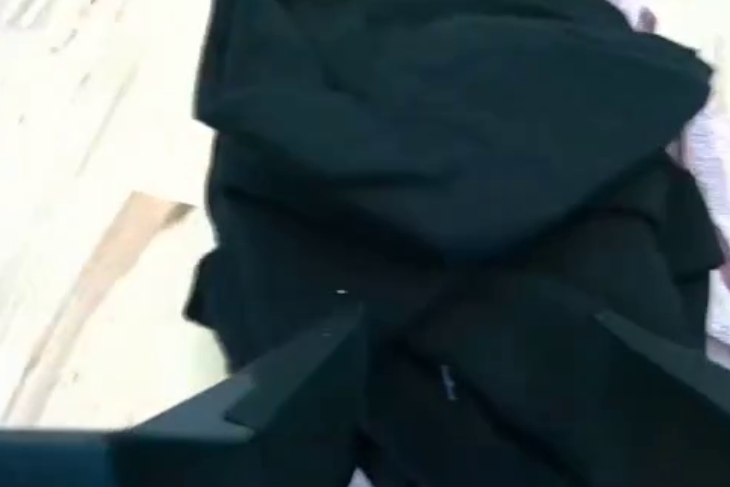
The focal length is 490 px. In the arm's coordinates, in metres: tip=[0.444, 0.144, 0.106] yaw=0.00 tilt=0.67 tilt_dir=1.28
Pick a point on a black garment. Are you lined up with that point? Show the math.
Black garment: pixel (448, 188)
Where the gripper would land if lowered straight down: (458, 349)
Offset right in the picture ≈ -0.005 m
Offset up in the picture ≈ 0.038 m
Picture right, in the arm's axes = (cos(yaw), sin(yaw)) = (cos(0.00), sin(0.00)) = (1.000, 0.000)
Picture up, in the arm's axes = (-sin(yaw), cos(yaw)) = (0.000, 1.000)
Move = offset right × picture right + offset up × picture up = -0.005 × (1.000, 0.000) + 0.038 × (0.000, 1.000) = (-0.005, 0.038) m
New position = tip + move = (0.444, 0.144) + (-0.005, 0.038) = (0.439, 0.182) m
Distance to move = √((-0.005)² + 0.038²) = 0.038 m
Lined up (within 0.02 m)? 0.038 ≥ 0.02, so no
